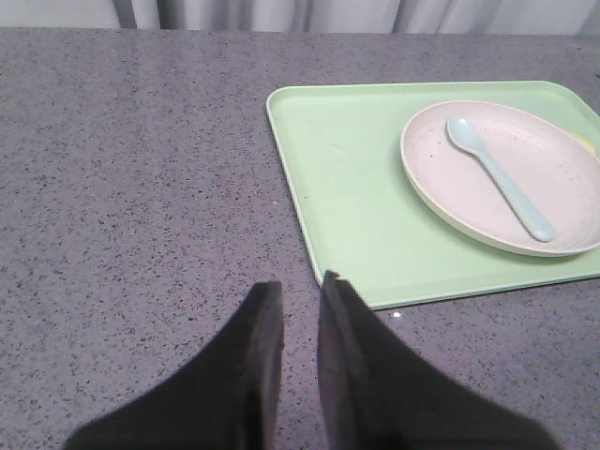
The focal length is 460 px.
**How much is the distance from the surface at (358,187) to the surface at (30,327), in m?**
~0.271 m

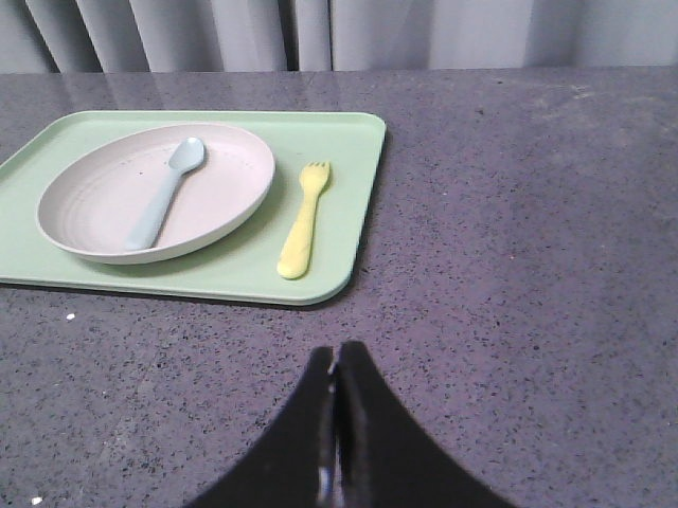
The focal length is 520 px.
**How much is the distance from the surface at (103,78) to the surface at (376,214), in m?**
~0.476 m

